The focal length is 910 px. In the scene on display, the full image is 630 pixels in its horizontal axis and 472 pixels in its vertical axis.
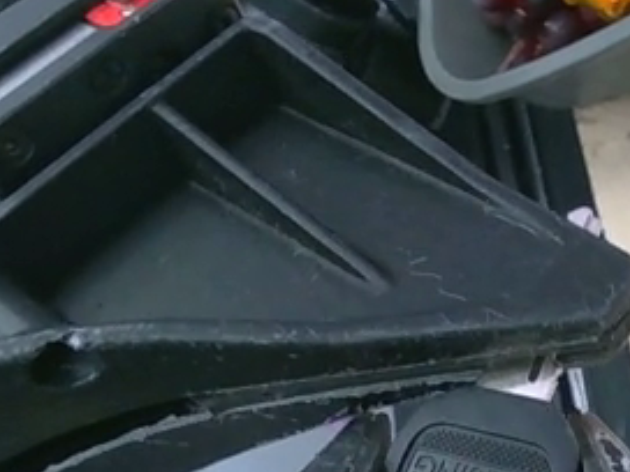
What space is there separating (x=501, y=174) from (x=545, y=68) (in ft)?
0.35

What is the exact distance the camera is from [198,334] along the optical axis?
13.1 centimetres

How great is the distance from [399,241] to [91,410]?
0.168 ft

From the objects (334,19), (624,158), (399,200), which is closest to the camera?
(399,200)

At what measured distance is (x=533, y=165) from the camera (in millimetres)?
446

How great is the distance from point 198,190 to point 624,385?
0.844 ft

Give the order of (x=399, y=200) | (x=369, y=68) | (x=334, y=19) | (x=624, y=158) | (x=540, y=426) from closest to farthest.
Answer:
1. (x=540, y=426)
2. (x=399, y=200)
3. (x=624, y=158)
4. (x=334, y=19)
5. (x=369, y=68)

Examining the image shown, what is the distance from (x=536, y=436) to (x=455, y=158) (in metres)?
0.05

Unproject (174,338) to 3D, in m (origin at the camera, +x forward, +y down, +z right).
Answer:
(0.131, 0.014, -0.019)

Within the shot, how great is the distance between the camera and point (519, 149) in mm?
458

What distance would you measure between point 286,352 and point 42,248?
43mm

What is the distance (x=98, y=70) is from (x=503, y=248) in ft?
0.22

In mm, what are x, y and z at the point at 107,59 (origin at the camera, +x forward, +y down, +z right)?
(149, -27, -31)

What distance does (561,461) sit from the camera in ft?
0.36

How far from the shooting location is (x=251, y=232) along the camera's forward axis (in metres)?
0.15

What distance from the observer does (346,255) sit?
0.14 m

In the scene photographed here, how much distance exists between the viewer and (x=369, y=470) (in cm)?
11.1

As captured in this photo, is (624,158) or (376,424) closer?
(376,424)

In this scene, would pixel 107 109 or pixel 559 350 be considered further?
pixel 107 109

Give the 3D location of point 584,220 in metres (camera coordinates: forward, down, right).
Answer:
(0.404, -0.007, 0.122)

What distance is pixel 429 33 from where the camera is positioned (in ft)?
1.44

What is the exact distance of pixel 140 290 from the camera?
14.6 cm

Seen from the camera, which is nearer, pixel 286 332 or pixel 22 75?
pixel 286 332
